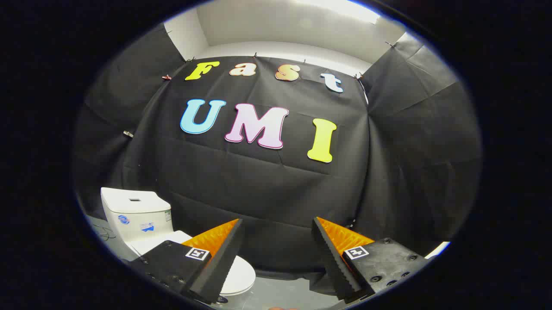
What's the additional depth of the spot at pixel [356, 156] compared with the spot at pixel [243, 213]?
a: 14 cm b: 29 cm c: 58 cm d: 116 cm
a
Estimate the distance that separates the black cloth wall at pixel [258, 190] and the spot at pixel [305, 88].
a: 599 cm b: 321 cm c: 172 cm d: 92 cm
d
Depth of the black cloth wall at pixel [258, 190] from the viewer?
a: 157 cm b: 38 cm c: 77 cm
c
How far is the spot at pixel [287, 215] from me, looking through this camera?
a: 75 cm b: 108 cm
a
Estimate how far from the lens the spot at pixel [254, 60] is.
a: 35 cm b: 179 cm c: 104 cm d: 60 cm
c
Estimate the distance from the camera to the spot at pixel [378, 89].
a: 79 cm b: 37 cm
a
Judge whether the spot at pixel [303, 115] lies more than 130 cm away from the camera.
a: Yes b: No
b
